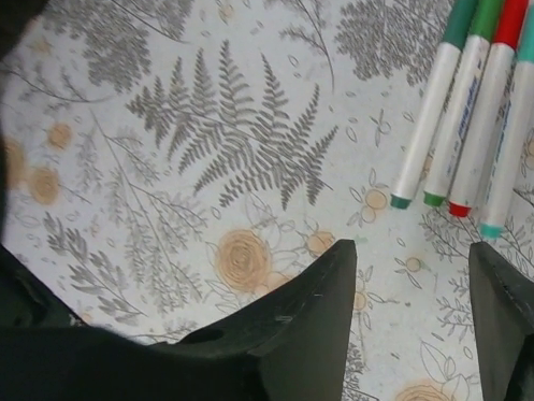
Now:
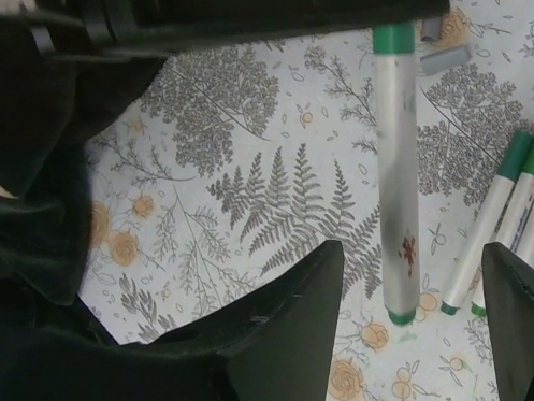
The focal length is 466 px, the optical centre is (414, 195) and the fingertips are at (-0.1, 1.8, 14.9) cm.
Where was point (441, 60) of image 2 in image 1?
out of view
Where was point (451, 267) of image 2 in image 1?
[399, 156]
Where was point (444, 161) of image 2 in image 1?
[381, 39]
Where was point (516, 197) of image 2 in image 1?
[463, 67]
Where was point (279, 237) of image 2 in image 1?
[210, 149]
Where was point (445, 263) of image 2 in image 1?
[392, 154]
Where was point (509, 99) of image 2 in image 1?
out of view
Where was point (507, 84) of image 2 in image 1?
out of view
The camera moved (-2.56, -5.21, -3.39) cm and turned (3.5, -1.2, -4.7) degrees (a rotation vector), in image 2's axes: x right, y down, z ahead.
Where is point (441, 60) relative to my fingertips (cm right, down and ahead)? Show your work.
Same point in image 1: out of view, so can't triangulate
Estimated depth: about 30.3 cm
Right of the camera = (x - centre x) * depth / focal length = (441 - 414) * 30.3 / 466 = 1.8 cm
Down from the camera = (y - centre y) * depth / focal length = (60 - 195) * 30.3 / 466 = -8.8 cm
Offset = (right, down, depth) - fingertips = (1.8, -8.8, 30.3) - (-0.1, 1.8, 14.9) = (1.9, -10.6, 15.4) cm
Would closing now pinch that exact spot? no
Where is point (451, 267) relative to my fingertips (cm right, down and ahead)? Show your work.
Same point in image 1: (399, 156)
Lens distortion: small
With the camera's turn undone = (399, 156) rotated by (-3.5, 1.2, 4.7) degrees = (411, 184)
Parallax in y = 184 - 267 = -83 px
Pixels from centre = 184 - 195 = -11 px
Depth = (focal length * move down - pixels from centre * move ahead) / parallax = (466 * (-5.21) - (-11) * (-3.39)) / (-83) = (-2427.86 - 37.29) / (-83) = -2465.15 / (-83) = 29.7 cm
Right of the camera = (x - centre x) * depth / focal length = (451 - 414) * 29.7 / 466 = 2.4 cm
Down from the camera = (y - centre y) * depth / focal length = (267 - 195) * 29.7 / 466 = 4.6 cm
Offset = (right, down, depth) - fingertips = (2.4, 4.6, 29.7) - (-0.1, 1.8, 14.9) = (2.5, 2.8, 14.8) cm
Would closing now pinch that exact spot? no
